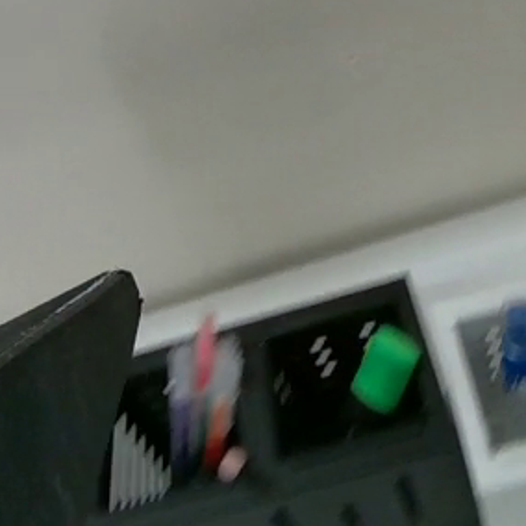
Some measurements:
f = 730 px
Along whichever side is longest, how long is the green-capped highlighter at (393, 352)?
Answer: That's around 4.3 cm.
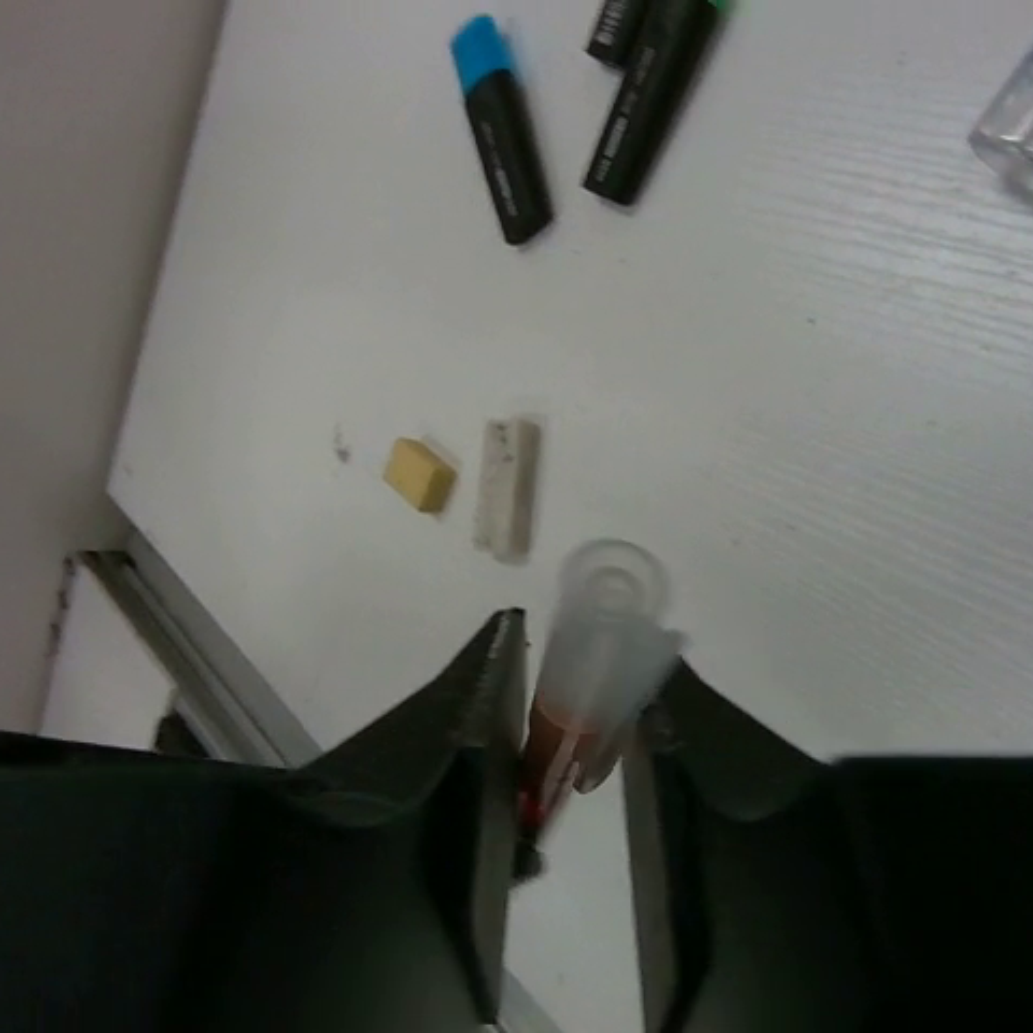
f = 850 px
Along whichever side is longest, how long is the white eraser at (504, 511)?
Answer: That's around 5.5 cm.
